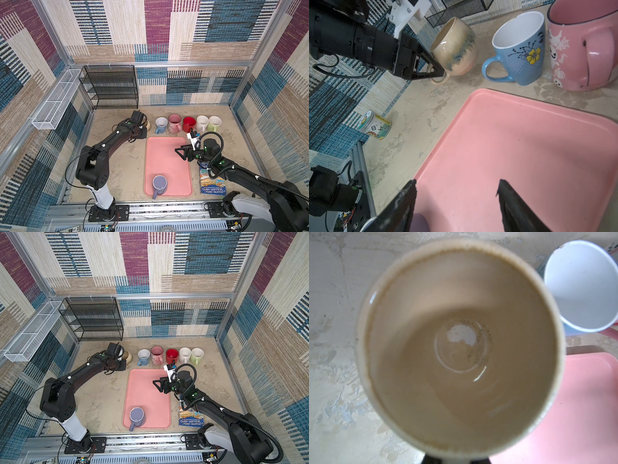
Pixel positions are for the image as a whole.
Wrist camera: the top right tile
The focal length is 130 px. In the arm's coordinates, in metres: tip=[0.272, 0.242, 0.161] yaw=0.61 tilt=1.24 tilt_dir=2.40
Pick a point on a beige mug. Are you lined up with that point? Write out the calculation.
Beige mug: at (455, 48)
Where the gripper would land, going straight down: (508, 210)
Gap right in the image ≈ -0.004 m
Gap up in the image ≈ 0.228 m
Image right, in the arm's axes = (cos(yaw), sin(yaw)) = (cos(0.61), sin(0.61)) = (0.820, 0.573)
Image up, in the arm's axes = (-sin(yaw), cos(yaw)) = (-0.573, 0.820)
Move = gap right × image right + gap up × image up = -0.004 × (0.820, 0.573) + 0.228 × (-0.573, 0.820) = (-0.134, 0.185) m
Goal = tip + move = (0.272, 0.242) + (-0.134, 0.185) = (0.138, 0.427) m
Distance to move = √((-0.134)² + 0.185²) = 0.228 m
Lined up (within 0.02 m)? 0.228 ≥ 0.02, so no
